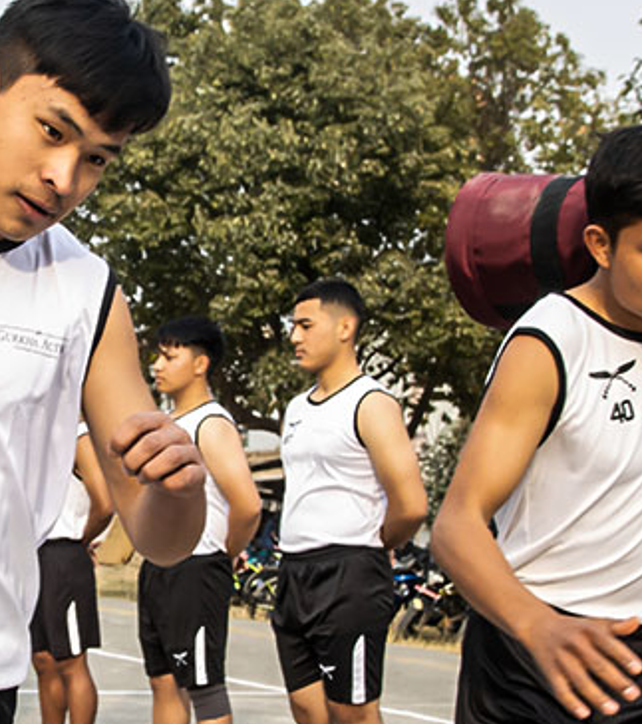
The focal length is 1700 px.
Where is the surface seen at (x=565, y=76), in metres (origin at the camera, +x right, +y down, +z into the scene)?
(4.35, -5.07, 30.42)

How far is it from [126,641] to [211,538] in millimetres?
10406

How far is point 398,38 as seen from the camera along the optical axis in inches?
1228

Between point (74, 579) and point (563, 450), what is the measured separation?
537cm

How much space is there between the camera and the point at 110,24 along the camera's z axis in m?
2.85

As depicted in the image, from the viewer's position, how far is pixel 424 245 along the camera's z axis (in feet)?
88.8

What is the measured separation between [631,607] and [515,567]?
0.83ft

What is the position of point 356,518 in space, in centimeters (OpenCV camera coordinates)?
(13, 58, 632)

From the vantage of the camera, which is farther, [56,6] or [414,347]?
[414,347]

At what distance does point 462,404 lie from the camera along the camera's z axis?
92.5 ft

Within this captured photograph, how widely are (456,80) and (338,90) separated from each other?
4.67 metres

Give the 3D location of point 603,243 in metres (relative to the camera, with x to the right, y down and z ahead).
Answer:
(0.57, -0.24, 3.45)

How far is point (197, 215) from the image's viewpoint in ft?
85.3

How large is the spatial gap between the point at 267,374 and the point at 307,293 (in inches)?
732

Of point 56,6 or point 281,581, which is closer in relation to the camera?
point 56,6

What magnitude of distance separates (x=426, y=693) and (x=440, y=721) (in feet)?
5.83

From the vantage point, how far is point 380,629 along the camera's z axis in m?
6.19

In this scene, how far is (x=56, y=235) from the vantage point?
3.03 m

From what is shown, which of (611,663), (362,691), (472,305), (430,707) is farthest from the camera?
(430,707)

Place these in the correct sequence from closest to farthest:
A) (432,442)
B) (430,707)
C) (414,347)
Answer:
(430,707)
(414,347)
(432,442)

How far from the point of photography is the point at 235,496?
6.50m

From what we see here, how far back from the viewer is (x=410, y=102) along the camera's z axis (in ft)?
86.8

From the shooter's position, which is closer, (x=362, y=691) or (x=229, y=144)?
(x=362, y=691)
